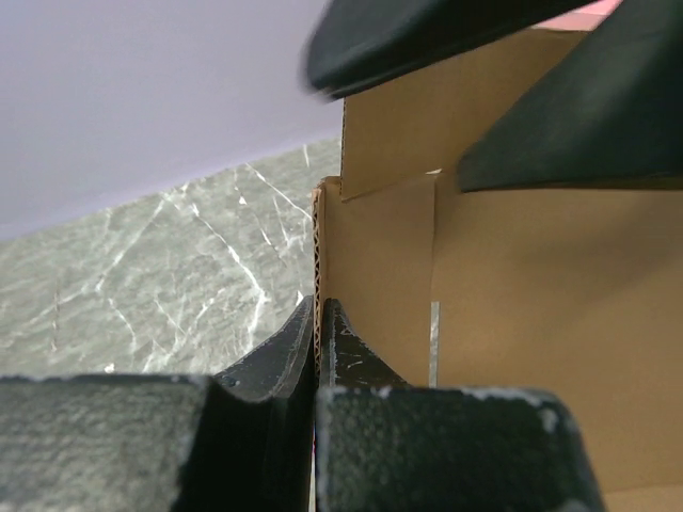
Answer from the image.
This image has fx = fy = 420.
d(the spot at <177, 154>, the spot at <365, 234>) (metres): 0.476
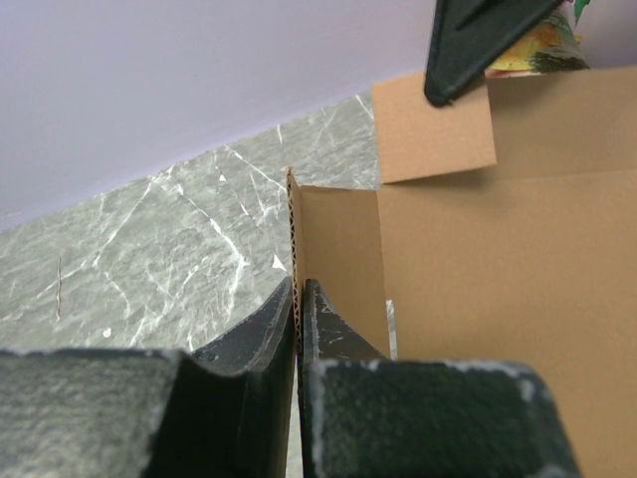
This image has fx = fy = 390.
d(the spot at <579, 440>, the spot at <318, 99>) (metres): 0.589
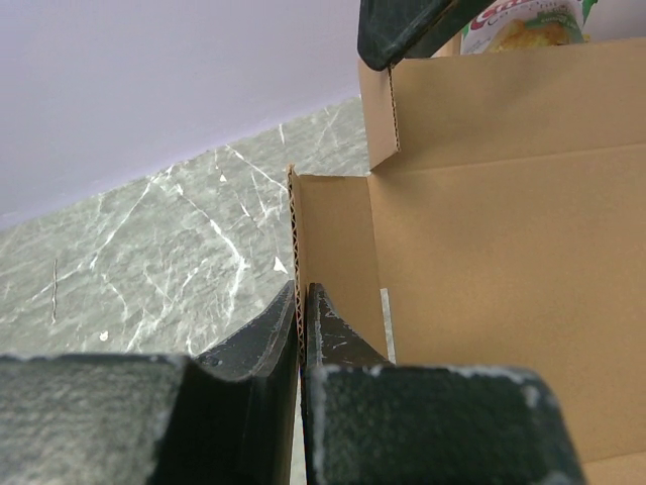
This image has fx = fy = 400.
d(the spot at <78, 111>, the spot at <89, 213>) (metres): 0.131
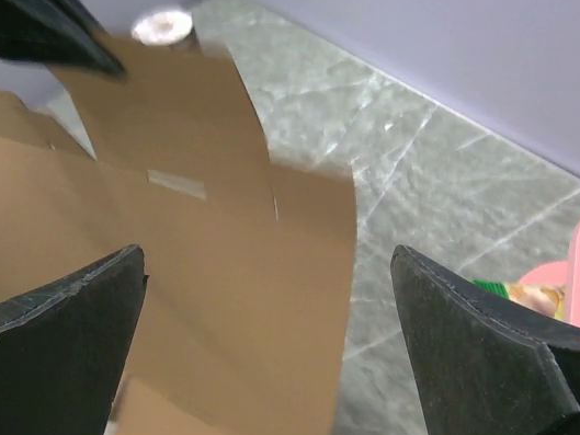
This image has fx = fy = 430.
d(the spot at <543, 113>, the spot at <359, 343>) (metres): 0.404
